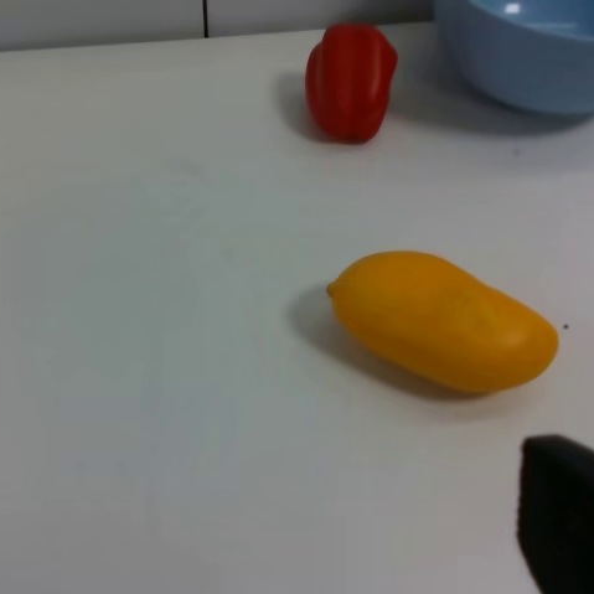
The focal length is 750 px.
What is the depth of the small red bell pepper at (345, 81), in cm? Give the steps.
Real size: about 6.5 cm
Edge pixels: (305, 72), (389, 91)
Size in pixels = sqrt((389 - 305)^2 + (91 - 72)^2) = 86 px
Distance = focal length * real size / size in pixels = 750 * 6.5 / 86 = 56.7 cm
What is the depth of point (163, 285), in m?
0.467
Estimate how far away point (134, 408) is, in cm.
40.6
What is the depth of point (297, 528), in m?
0.360
